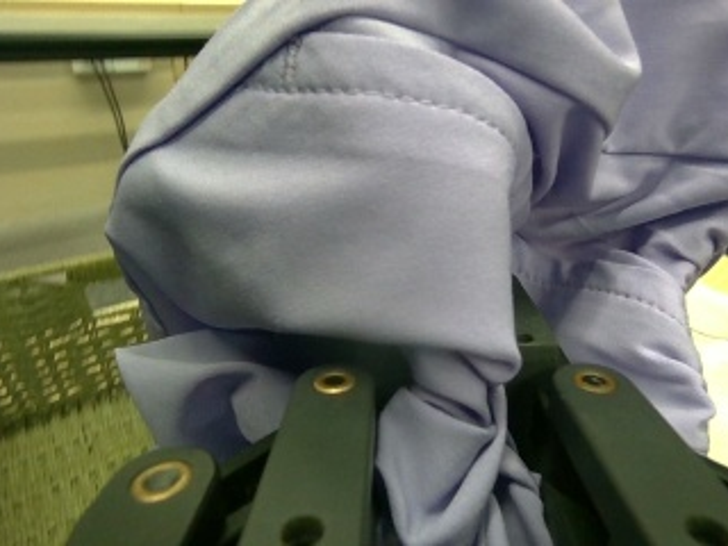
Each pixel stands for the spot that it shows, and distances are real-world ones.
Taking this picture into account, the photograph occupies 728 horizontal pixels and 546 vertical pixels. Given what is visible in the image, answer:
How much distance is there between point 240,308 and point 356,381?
21mm

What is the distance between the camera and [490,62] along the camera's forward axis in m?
0.075

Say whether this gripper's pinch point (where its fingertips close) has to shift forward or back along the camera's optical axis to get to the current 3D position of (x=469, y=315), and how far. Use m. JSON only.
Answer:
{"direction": "back", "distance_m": 0.044}

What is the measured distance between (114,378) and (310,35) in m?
0.359

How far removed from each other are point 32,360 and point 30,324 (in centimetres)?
2.9

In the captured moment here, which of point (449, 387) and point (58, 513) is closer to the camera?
point (449, 387)

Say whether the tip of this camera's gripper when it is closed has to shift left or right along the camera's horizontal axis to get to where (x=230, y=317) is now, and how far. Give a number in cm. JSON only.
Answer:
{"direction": "left", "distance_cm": 3.7}

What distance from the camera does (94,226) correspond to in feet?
4.503

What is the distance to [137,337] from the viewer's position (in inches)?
14.15

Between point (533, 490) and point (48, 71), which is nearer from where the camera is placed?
point (533, 490)

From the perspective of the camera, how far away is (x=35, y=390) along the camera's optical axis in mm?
337

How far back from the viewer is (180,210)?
7.7 centimetres

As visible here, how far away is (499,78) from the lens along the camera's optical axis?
0.074 meters

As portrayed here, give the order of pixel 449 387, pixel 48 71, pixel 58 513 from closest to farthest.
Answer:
pixel 449 387, pixel 58 513, pixel 48 71

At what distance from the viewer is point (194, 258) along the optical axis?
79mm

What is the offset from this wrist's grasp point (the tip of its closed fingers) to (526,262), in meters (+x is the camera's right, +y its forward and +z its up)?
(0.026, 0.012, 0.010)

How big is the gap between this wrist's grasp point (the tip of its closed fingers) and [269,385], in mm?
44

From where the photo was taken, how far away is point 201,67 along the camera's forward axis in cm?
8.0

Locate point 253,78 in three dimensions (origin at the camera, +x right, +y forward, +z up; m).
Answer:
(-0.016, 0.074, 0.029)

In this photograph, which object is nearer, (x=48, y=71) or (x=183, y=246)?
(x=183, y=246)

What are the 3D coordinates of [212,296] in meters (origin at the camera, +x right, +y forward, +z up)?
(-0.024, 0.081, -0.004)

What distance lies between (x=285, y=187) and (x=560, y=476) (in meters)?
0.058

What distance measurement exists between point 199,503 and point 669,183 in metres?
0.105

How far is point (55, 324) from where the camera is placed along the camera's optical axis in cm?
32.2

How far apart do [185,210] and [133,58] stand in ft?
3.168

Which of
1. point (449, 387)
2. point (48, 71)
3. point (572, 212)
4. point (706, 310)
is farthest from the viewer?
point (48, 71)

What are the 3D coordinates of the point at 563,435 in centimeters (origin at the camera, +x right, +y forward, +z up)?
(2.8, 6.8, -2.3)
